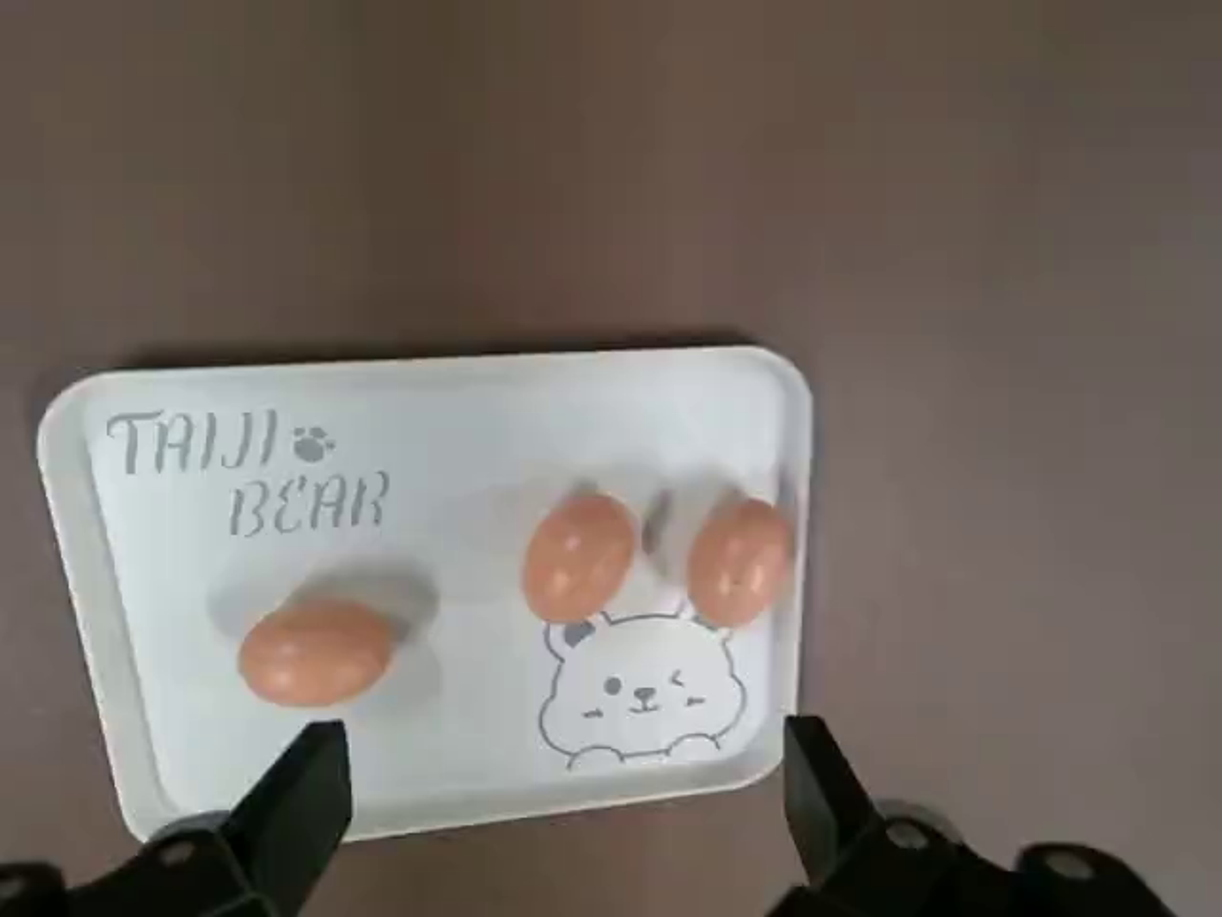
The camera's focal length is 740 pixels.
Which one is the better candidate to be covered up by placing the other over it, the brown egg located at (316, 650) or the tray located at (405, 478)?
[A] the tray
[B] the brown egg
B
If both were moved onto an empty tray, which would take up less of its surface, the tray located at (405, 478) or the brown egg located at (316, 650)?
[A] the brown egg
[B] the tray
A
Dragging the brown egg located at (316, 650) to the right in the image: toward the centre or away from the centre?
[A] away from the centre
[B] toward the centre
B
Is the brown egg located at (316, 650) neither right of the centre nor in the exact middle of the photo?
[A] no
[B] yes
B
